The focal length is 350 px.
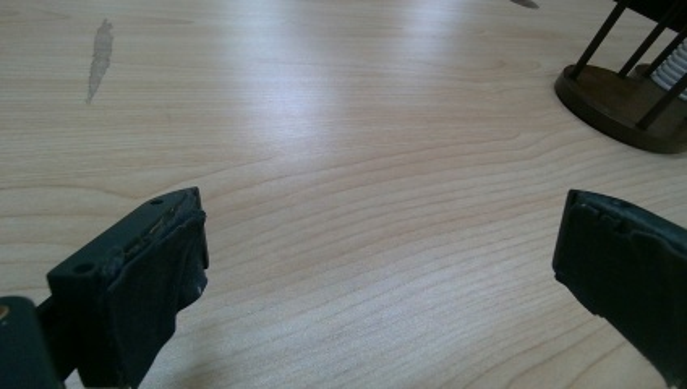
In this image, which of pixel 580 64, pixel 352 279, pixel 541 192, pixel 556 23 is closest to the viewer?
pixel 352 279

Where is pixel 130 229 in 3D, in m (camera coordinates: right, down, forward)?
(-0.039, 0.007, 0.064)

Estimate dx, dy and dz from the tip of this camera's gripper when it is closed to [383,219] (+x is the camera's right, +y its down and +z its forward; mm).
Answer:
(7, 5, 42)

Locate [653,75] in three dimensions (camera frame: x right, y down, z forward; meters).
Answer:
(0.283, -0.107, 0.315)

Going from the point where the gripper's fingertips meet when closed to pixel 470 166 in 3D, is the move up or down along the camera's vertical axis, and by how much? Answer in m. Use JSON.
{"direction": "up", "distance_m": 0.022}

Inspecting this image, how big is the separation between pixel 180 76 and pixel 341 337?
168 millimetres

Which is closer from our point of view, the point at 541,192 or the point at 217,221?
the point at 217,221

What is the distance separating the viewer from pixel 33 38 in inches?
7.72

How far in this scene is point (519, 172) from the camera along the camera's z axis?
200mm

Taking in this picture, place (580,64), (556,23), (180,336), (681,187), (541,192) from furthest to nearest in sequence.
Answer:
(556,23), (580,64), (681,187), (541,192), (180,336)

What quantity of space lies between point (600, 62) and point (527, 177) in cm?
26.4

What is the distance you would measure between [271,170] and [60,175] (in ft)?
0.27

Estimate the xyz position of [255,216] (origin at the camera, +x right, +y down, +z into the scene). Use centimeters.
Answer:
(-3.5, 0.9, 14.2)

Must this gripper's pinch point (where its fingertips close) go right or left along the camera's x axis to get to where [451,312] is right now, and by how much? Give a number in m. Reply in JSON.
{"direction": "right", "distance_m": 0.030}

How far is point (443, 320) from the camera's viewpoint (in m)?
0.13

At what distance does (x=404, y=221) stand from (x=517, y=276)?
5.2 cm

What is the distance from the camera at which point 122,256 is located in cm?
5.8

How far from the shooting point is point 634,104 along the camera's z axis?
10.57 inches

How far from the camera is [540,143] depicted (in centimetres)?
22.6

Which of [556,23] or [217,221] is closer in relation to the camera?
[217,221]

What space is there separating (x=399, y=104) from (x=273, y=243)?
0.13 metres

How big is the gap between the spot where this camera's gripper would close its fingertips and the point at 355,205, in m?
0.04

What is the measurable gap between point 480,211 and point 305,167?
3.44 inches

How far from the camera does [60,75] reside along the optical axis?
17.9cm

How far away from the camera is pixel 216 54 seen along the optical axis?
223 mm

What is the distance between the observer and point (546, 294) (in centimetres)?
14.4

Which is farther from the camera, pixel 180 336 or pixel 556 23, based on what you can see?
pixel 556 23
